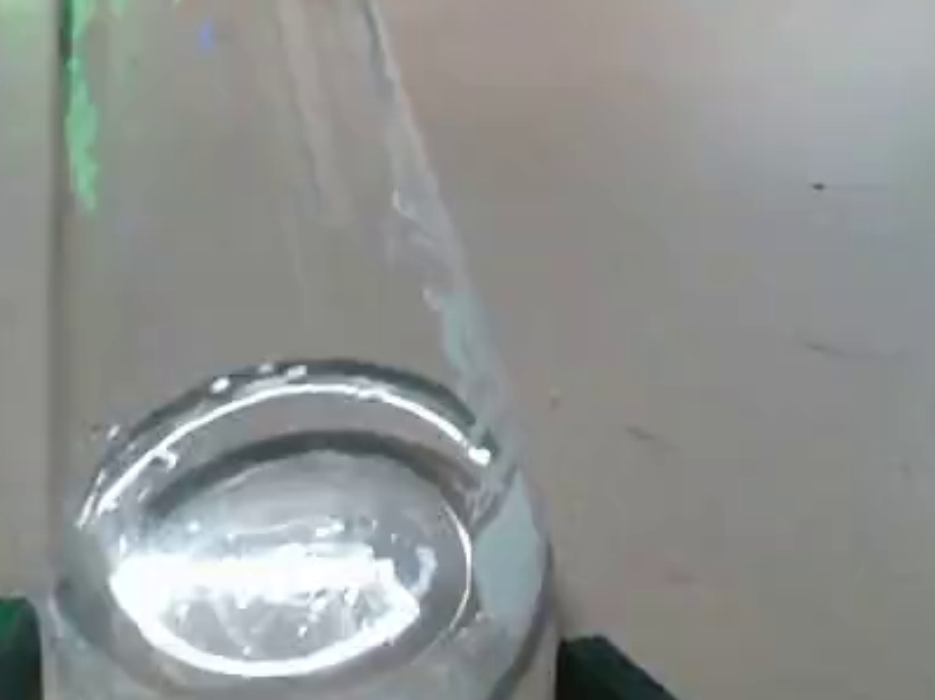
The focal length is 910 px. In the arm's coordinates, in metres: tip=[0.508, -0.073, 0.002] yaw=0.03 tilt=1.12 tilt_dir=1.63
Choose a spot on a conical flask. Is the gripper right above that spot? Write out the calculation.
Conical flask: at (282, 523)
Going straight down, the gripper lands at: (316, 611)
Offset right in the image ≈ -0.006 m
Offset up in the image ≈ 0.012 m
Image right, in the arm's axes = (cos(yaw), sin(yaw)) = (cos(0.03), sin(0.03)) = (1.000, 0.030)
Image up, in the arm's axes = (-sin(yaw), cos(yaw)) = (-0.030, 1.000)
Move = offset right * image right + offset up * image up = -0.006 * (1.000, 0.030) + 0.012 * (-0.030, 1.000) = (-0.006, 0.012) m
Goal = tip + move = (0.508, -0.073) + (-0.006, 0.012) = (0.502, -0.061) m
Distance to move = sqrt((-0.006)^2 + 0.012^2) = 0.013 m
Lined up (within 0.02 m)? 0.013 < 0.02, so yes
